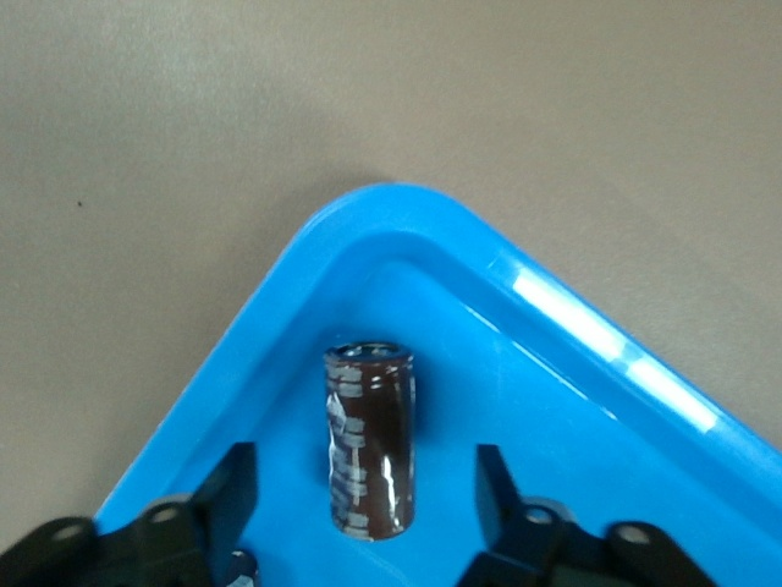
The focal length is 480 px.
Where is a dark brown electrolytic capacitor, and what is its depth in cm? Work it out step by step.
Position in the image: (369, 456)
Endpoints: (369, 341), (374, 540)
Apparent size = sqrt((374 - 369)**2 + (540 - 341)**2) = 199 px
Real size ~ 6.7 cm
Distance from the camera = focal length * real size / apparent size = 480 * 6.7 / 199 = 16.2 cm
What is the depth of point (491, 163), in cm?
16.7
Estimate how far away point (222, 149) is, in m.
0.168
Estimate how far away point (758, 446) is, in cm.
14.3
